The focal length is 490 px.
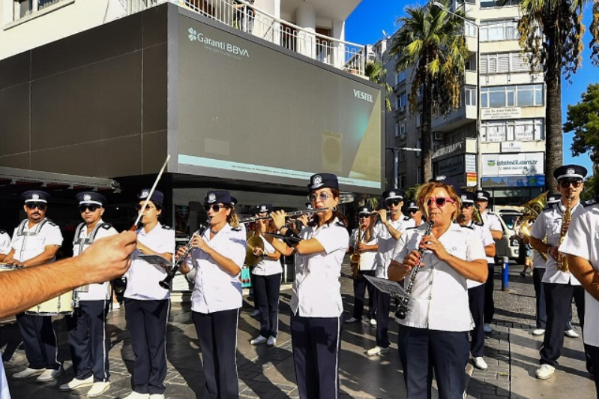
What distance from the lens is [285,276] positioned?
1524 centimetres

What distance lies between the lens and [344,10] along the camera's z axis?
688 inches

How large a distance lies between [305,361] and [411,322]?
1.16m

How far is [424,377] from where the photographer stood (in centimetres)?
374

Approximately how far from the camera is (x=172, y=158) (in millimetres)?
10455

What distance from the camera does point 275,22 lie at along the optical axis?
46.1ft

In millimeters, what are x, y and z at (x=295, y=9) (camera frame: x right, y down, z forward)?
(-172, -6663, 17116)

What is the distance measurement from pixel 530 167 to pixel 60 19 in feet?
122

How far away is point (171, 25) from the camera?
10686mm

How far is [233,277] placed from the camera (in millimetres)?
4883

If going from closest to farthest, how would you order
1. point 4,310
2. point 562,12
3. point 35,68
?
point 4,310, point 35,68, point 562,12

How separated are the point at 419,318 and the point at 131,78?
9.56m

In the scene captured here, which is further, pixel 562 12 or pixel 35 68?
pixel 562 12

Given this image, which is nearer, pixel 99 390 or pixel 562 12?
pixel 99 390

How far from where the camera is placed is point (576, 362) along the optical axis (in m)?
6.45

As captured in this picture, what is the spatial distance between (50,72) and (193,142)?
4.65 metres

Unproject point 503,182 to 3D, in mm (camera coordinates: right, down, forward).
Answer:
(16875, -1385, 40536)

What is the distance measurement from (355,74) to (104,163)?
8982mm

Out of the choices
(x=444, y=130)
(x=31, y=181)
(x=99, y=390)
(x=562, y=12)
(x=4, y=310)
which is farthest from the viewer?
(x=444, y=130)

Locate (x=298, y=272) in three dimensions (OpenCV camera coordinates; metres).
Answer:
(-0.01, 0.71, 4.69)

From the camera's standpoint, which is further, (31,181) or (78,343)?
(31,181)

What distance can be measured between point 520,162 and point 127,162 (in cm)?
3654

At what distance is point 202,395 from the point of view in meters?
5.44
